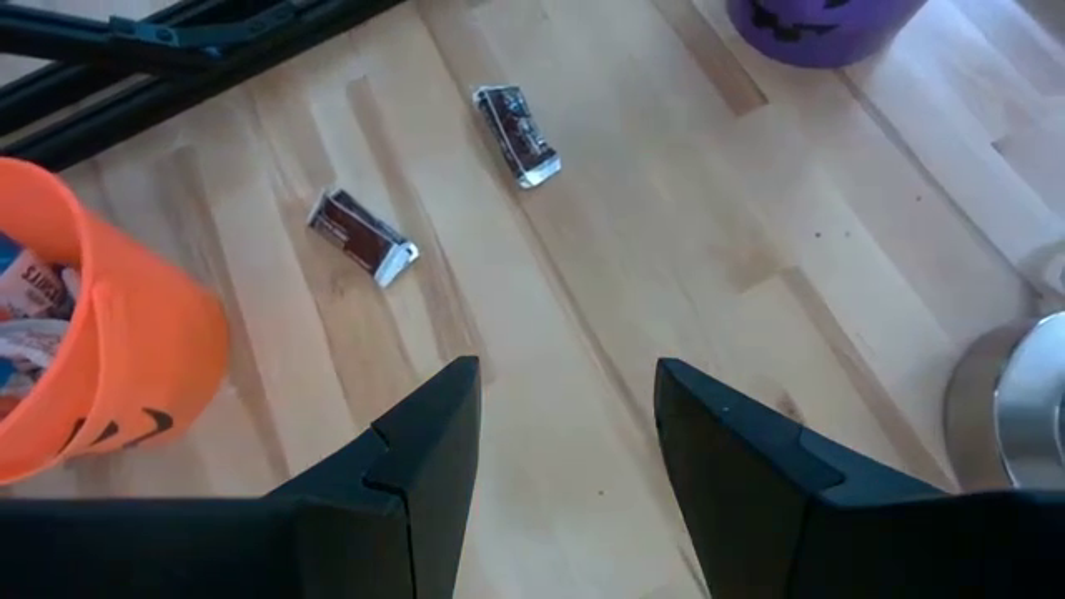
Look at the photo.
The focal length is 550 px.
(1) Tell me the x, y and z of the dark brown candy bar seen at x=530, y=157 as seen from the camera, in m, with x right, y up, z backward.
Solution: (0.000, 0.086, -0.332)
